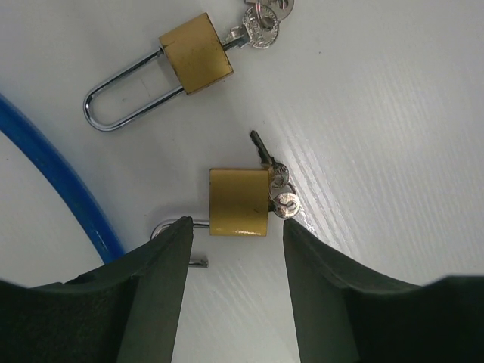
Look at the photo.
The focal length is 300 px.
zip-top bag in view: N
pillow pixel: not visible
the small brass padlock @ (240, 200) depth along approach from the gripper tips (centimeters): 1
